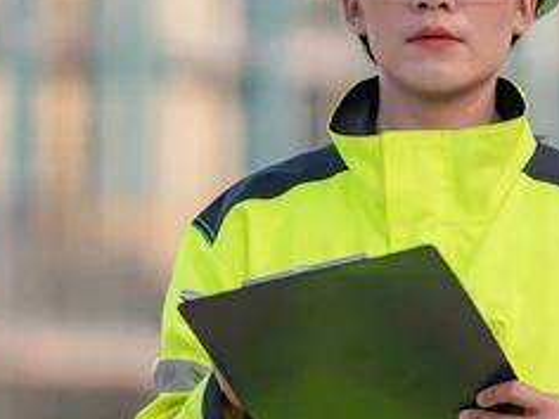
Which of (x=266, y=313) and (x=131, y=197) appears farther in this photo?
(x=131, y=197)

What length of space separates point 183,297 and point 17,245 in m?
17.0

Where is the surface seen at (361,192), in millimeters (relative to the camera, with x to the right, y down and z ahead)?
(87, -18, 3503)

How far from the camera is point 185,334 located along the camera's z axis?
352 centimetres

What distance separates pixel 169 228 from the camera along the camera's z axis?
20.7 m

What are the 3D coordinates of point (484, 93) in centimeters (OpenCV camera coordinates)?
(22, -13, 354)

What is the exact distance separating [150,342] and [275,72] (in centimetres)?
193

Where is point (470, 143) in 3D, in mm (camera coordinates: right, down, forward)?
(201, -70, 3458)

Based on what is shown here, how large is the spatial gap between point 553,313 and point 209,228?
0.40 meters

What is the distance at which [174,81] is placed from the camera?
68.9 ft

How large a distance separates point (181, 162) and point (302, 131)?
846mm

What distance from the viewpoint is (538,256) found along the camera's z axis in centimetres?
343

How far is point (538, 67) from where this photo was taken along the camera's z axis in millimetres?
22148

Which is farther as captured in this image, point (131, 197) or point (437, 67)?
point (131, 197)

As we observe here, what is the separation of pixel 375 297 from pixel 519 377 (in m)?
0.32

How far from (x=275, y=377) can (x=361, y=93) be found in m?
0.49

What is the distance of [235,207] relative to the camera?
11.6ft

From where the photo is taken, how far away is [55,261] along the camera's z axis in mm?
20254

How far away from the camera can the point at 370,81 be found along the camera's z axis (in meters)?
3.64

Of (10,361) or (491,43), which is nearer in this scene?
(491,43)

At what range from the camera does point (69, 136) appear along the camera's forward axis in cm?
2083
